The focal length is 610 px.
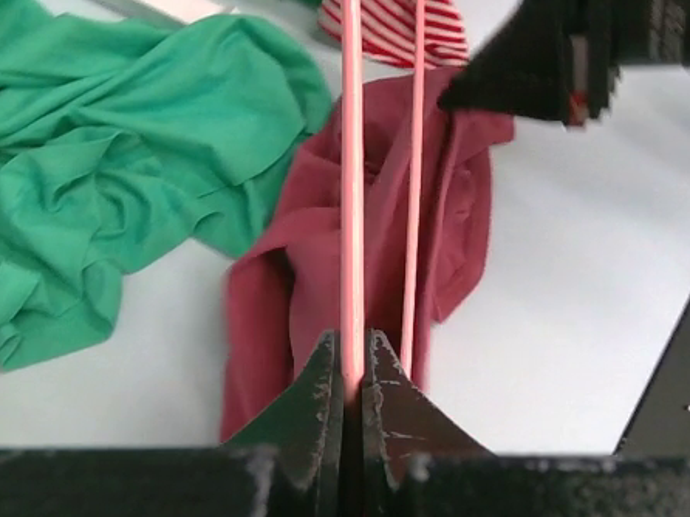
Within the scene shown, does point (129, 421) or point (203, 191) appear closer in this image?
point (129, 421)

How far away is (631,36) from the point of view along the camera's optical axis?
0.28 meters

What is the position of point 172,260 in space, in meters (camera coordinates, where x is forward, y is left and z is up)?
(0.389, 0.110, -0.002)

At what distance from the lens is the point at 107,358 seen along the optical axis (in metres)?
0.36

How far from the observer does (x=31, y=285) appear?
0.34 metres

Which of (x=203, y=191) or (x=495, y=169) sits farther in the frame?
(x=495, y=169)

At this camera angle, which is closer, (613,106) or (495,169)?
(495,169)

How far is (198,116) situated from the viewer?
1.339 feet

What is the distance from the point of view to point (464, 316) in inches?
15.86

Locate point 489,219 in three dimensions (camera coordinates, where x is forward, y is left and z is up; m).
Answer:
(0.427, -0.103, 0.028)

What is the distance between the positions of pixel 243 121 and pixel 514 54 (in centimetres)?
18.2

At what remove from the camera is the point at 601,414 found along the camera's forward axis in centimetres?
39.0

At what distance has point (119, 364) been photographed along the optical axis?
1.178 ft

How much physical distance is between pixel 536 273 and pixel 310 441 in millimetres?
371

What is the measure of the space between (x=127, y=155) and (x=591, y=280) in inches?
12.95

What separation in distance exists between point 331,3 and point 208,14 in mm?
90

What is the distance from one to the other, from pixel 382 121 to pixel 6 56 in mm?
235

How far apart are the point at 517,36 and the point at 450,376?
0.21 meters

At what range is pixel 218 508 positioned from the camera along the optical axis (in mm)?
32

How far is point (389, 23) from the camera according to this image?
464mm

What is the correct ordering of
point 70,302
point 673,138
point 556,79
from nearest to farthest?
point 556,79
point 70,302
point 673,138

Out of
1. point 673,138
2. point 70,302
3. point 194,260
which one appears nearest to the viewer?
point 70,302

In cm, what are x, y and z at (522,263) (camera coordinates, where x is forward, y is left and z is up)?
(42.5, -12.6, -0.4)
